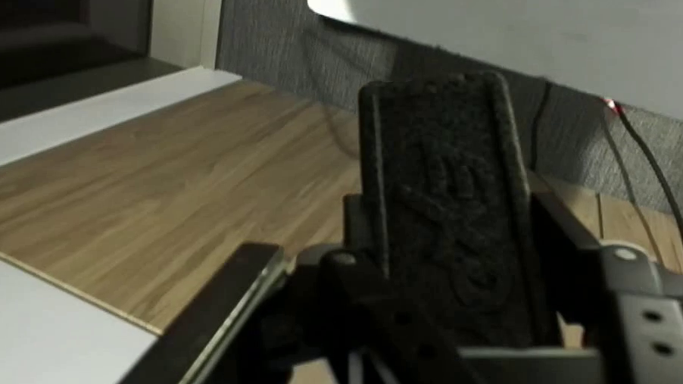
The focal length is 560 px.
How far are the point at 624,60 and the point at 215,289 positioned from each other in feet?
0.837

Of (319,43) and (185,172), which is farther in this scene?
(319,43)

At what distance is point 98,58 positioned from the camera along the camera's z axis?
4.886 ft

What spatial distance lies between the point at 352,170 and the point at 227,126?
0.993ft

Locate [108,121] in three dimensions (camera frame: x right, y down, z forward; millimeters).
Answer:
(-467, -142, 1127)

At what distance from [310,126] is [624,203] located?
0.702m

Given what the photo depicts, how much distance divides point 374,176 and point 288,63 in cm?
135.0

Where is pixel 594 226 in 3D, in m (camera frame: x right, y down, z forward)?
(0.480, 0.066, 1.043)

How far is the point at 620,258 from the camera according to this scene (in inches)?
4.84

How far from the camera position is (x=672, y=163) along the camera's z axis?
109.5 cm

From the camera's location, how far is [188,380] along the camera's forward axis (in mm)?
89

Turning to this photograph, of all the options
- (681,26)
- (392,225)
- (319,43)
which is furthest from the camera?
(319,43)

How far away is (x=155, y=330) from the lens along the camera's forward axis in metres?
0.618

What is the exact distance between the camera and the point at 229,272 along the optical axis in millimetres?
117

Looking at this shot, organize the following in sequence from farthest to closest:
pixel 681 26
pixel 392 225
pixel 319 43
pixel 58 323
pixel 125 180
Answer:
pixel 319 43
pixel 125 180
pixel 58 323
pixel 681 26
pixel 392 225

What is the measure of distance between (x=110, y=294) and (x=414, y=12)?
0.514 metres

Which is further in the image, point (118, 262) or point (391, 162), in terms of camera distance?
point (118, 262)

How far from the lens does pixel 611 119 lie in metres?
1.136

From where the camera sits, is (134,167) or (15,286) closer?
(15,286)

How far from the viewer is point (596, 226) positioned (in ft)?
3.423

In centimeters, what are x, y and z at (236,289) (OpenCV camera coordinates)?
(-2.1, 1.9, 11.1)

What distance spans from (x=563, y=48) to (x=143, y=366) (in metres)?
0.269

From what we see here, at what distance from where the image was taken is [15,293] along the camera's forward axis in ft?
2.127
